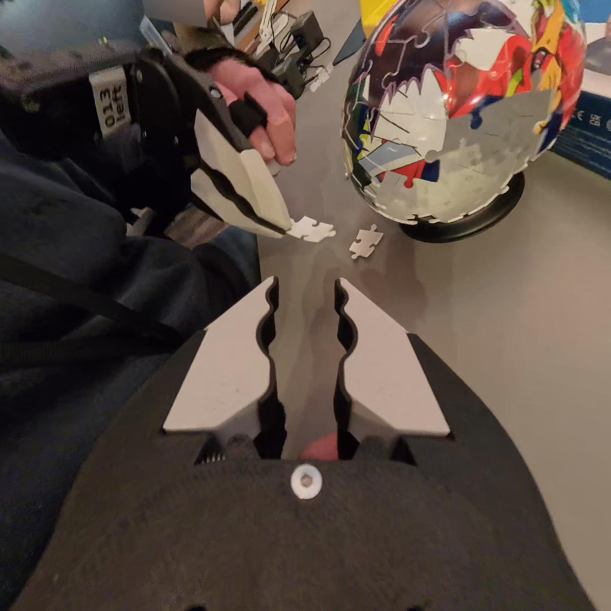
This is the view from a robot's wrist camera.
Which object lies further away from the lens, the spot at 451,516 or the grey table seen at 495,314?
the grey table seen at 495,314
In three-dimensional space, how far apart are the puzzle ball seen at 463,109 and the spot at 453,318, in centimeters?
about 12cm
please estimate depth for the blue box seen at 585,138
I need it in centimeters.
about 16cm
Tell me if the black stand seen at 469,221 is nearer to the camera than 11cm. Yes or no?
no
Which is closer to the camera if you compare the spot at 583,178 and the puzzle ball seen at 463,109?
the puzzle ball seen at 463,109
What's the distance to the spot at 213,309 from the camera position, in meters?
about 0.28m
